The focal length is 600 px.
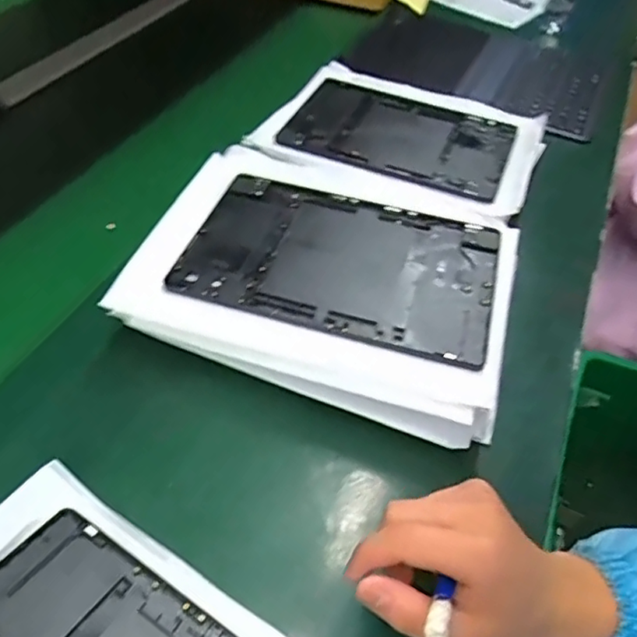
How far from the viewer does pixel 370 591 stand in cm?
29.2

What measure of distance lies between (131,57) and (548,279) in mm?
937

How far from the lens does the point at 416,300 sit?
0.444 m

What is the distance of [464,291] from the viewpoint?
1.493 ft

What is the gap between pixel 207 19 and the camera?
3.607ft

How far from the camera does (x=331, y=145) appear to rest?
63.4 cm

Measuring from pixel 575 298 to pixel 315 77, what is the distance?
41.6 cm

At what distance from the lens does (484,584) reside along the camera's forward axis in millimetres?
292

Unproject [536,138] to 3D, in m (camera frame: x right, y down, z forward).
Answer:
(0.247, -0.204, 0.679)

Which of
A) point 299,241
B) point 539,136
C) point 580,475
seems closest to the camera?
point 299,241

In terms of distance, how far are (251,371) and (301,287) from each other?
0.070m

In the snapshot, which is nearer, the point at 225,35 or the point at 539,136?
the point at 539,136

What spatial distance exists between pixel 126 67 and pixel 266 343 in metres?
0.936

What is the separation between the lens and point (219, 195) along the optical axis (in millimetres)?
506

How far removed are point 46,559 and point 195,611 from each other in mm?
92

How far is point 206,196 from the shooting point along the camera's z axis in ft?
1.635

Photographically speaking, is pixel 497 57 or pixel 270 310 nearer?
pixel 270 310

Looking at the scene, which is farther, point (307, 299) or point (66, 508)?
point (307, 299)

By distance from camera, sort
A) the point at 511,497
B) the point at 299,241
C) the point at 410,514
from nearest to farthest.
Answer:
1. the point at 410,514
2. the point at 511,497
3. the point at 299,241

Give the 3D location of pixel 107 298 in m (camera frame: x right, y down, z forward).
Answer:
(-0.150, -0.014, 0.424)

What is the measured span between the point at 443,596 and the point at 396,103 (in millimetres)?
565

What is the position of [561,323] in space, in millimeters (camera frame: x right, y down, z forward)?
(209, 4, 516)

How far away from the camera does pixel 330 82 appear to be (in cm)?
72.1
